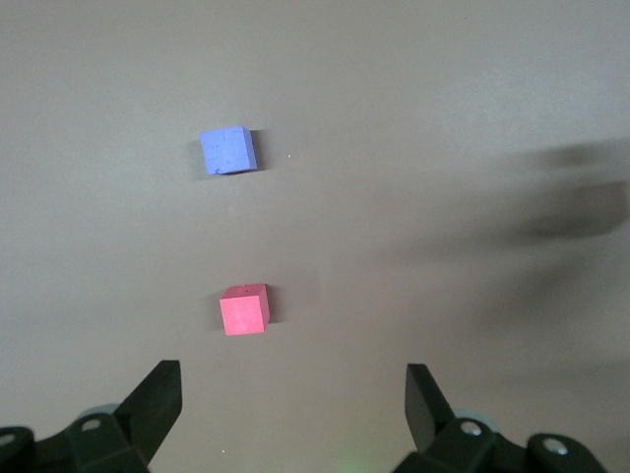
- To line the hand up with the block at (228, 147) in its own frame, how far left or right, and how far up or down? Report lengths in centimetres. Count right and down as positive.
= (-11.4, -15.9)
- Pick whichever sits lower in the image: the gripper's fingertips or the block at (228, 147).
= the gripper's fingertips
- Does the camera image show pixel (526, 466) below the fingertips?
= yes
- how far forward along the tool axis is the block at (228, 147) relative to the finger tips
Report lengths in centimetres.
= 37.9
